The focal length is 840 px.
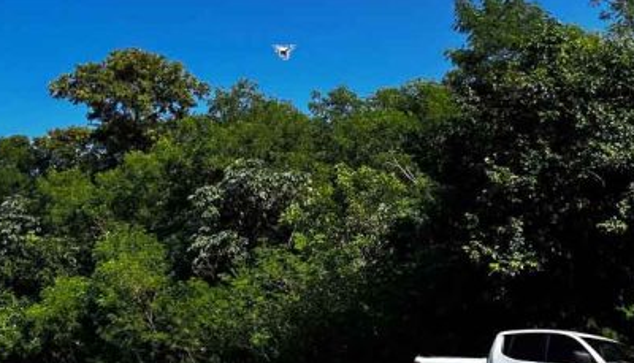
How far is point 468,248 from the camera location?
54.5ft

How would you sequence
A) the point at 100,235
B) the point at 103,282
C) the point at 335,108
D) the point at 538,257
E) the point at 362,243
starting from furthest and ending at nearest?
the point at 335,108
the point at 100,235
the point at 103,282
the point at 362,243
the point at 538,257

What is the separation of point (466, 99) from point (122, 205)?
897 inches

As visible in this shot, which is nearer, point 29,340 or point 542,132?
point 542,132

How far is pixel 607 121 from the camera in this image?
16.4m

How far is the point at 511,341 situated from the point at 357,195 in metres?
13.0

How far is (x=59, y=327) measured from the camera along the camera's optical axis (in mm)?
29031

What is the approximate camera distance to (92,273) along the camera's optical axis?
32382mm

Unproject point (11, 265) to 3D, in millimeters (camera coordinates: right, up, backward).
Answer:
(-13648, -3740, -36615)

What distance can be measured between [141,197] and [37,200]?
7944 millimetres

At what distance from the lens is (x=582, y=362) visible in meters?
13.2

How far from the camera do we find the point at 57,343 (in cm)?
2928

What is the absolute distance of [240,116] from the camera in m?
45.5

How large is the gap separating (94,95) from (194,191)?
17788mm

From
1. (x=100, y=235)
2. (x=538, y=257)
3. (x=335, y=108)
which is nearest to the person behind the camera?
(x=538, y=257)

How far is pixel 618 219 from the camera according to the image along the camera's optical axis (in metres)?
16.0

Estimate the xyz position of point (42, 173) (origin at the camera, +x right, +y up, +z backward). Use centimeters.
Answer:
(-1752, 52, -5261)

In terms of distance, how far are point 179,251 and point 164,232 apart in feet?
12.8

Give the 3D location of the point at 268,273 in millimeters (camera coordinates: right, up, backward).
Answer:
(-1442, -2732, -24723)

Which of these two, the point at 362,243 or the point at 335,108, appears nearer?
the point at 362,243

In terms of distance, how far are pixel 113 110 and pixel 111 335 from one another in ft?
89.7

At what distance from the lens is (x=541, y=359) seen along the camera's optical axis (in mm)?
13742

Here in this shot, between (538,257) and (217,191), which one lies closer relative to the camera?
(538,257)
